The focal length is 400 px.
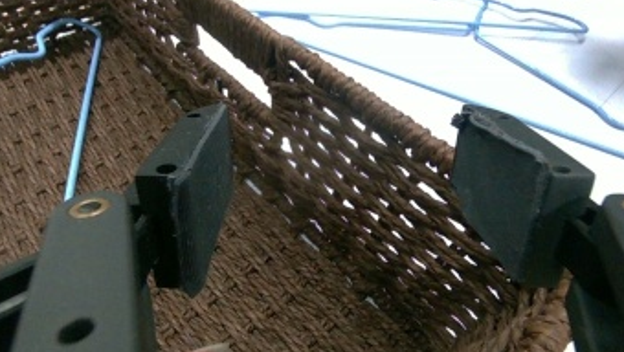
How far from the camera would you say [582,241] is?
7.5 centimetres

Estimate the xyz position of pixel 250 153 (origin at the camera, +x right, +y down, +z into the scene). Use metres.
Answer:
(-0.038, -0.014, 0.249)

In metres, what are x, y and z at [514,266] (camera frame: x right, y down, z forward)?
(0.045, 0.020, 0.088)

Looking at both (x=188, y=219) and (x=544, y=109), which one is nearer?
(x=188, y=219)

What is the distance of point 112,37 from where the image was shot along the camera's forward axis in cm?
34.2

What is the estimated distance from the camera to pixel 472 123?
104 mm

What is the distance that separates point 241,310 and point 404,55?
27.1 cm

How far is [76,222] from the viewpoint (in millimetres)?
71

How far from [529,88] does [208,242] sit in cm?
35.2

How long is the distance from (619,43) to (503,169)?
17.46 inches

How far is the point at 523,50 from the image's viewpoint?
0.388 meters

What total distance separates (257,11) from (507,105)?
25.0 centimetres

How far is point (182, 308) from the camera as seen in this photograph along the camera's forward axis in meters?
0.210

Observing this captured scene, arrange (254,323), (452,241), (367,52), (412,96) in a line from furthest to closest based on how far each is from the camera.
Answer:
(367,52) > (412,96) > (254,323) > (452,241)

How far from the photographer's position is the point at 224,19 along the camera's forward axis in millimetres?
202

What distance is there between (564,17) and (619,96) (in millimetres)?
129

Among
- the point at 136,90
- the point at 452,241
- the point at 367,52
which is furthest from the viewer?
the point at 367,52

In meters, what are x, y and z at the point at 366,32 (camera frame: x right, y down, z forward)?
(0.053, -0.141, 0.387)

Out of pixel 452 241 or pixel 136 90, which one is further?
pixel 136 90

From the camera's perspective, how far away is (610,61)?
386 millimetres

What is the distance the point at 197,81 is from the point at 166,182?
19.3 cm

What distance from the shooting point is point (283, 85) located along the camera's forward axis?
0.190m

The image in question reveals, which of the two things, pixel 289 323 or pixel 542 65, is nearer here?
pixel 289 323
